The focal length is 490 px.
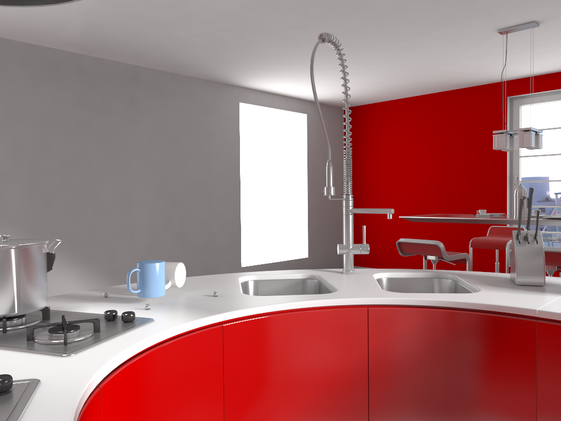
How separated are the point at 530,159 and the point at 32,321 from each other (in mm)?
6094

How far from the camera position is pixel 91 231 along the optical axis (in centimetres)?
481

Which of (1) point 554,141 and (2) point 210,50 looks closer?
(2) point 210,50

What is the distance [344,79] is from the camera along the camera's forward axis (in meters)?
1.89

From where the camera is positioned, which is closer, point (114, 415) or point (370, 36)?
point (114, 415)

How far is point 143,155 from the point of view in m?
5.21

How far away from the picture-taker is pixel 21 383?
0.79 meters

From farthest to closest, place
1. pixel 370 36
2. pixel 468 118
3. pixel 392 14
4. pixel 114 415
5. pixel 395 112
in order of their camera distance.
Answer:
pixel 395 112 > pixel 468 118 > pixel 370 36 > pixel 392 14 > pixel 114 415

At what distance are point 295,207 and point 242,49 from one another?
3137 mm

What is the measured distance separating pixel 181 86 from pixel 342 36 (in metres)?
2.11

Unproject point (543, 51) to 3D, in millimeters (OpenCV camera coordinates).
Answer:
(2590, -1569, 4791)

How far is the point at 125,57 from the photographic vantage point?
4.85 m

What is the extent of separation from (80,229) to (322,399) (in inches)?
154

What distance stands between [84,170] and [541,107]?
5252 mm

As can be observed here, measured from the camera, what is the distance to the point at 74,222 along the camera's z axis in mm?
4691

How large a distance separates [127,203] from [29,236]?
101cm

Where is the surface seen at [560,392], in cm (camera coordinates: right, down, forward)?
(72, 47, 126)

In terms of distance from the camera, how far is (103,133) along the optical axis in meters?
4.89

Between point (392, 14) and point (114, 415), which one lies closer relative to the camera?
point (114, 415)

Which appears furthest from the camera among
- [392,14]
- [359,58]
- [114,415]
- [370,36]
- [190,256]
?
[190,256]

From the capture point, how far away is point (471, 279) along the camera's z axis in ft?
5.76

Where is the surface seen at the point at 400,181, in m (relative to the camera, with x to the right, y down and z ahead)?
(1.75, -0.43, 7.07)

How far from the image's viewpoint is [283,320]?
1.40 m
